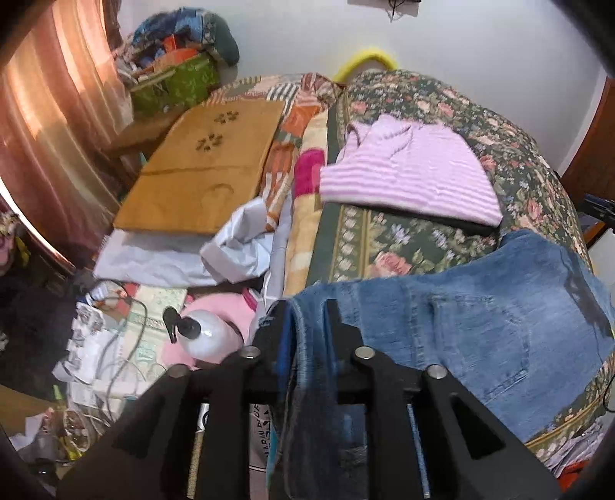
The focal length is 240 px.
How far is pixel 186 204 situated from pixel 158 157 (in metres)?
0.235

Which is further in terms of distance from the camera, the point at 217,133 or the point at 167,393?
the point at 217,133

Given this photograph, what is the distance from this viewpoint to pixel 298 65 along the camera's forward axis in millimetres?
1178

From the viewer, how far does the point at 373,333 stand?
16.2 cm

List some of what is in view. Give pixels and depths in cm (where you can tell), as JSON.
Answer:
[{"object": "floral bedspread", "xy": [404, 246], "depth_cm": 25.3}, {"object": "blue jeans", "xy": [481, 327]}]

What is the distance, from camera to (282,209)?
0.452m

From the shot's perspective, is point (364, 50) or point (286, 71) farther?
point (286, 71)

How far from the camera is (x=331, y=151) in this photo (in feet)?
1.465

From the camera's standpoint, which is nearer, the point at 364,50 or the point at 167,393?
the point at 167,393

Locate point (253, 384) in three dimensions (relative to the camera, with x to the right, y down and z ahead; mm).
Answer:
(-18, 45, 67)

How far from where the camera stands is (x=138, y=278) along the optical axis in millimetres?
421

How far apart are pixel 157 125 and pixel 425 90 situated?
0.976m

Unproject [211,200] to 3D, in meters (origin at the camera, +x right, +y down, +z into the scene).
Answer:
(-0.187, -0.091, 0.414)

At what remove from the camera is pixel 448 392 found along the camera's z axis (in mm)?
54

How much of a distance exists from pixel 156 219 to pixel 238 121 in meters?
0.360

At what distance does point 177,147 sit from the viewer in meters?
0.514

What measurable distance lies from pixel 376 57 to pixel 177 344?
1647 mm

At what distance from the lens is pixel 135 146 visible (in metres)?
0.665
